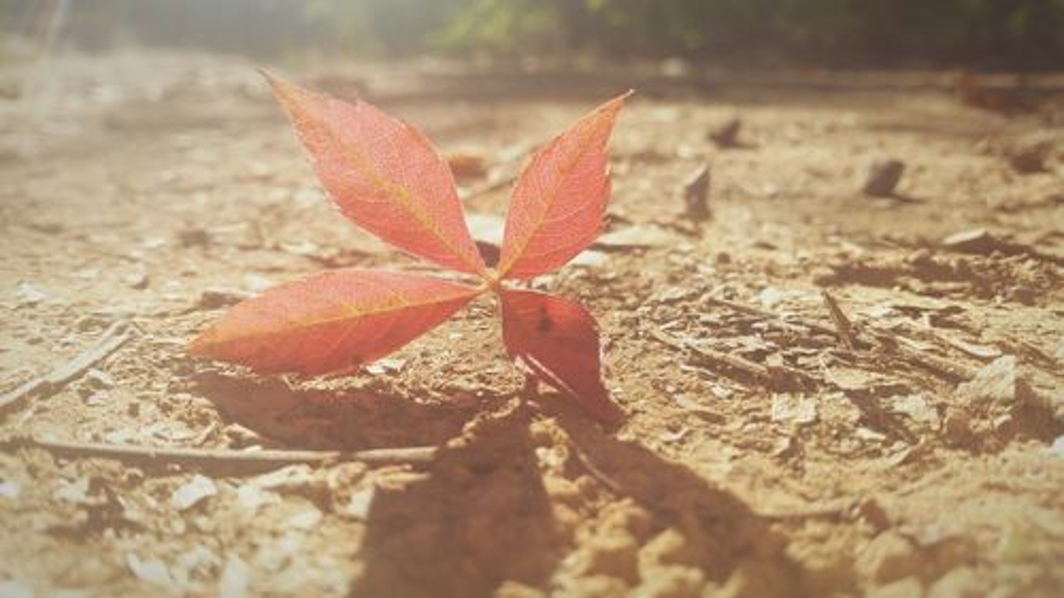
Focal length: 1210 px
1. How far into the scene is the red leaf @ (330, 322), counting from the camera?
a. 0.067 m
b. 0.038 m
c. 0.117 m
d. 0.204 m
d.
2. Distance of the red leaf @ (330, 322) relative to the spot at pixel (803, 437)?
a. 0.085 m
b. 0.055 m
c. 0.036 m
d. 0.130 m
a.
3. What's the depth of the spot at pixel (582, 411) in this frame?
a. 0.101 m
b. 1.004 m
c. 0.467 m
d. 0.217 m
d.
4. camera to the spot at pixel (430, 207) distance pls
a. 0.133 m
b. 0.213 m
b.
5. Is the spot at pixel (750, 511) less than 0.1 m from the camera?
a. No
b. Yes
a.
6. Is the spot at pixel (803, 437) more distant from the camera than 0.3 m?
a. Yes
b. No
b.
7. If you stretched a string from the spot at pixel (430, 207) straight to the spot at pixel (582, 411), how long would it be?
a. 0.010 m
b. 0.021 m
c. 0.045 m
d. 0.098 m
c.
